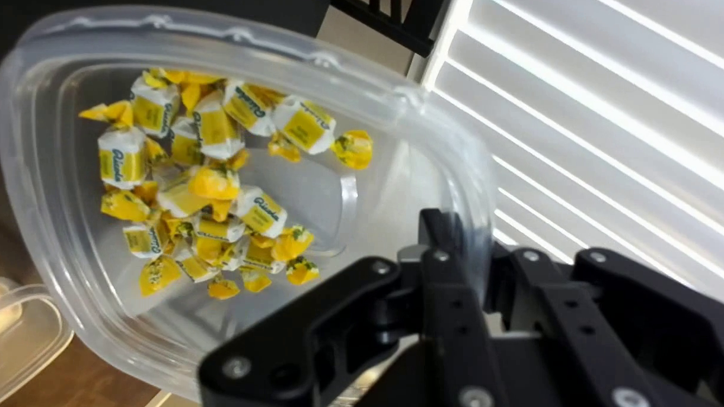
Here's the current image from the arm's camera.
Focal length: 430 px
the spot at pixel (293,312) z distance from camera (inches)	4.0
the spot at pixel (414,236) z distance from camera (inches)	7.8
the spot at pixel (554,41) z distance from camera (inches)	26.0
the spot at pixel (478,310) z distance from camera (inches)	3.8
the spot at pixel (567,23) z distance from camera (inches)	25.0
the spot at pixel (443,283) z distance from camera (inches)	4.3
